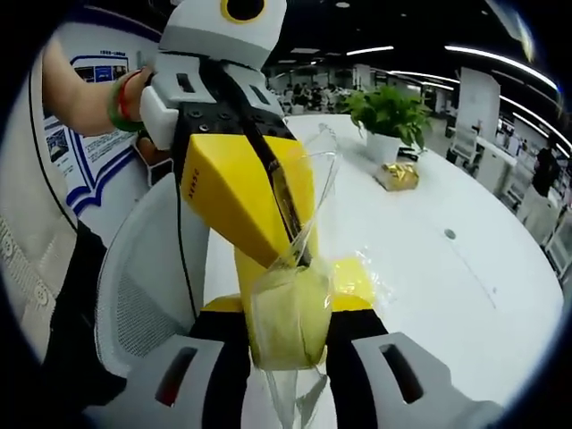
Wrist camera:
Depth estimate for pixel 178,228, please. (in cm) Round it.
36 cm
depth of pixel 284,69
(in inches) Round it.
175 in
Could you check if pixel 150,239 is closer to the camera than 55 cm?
yep
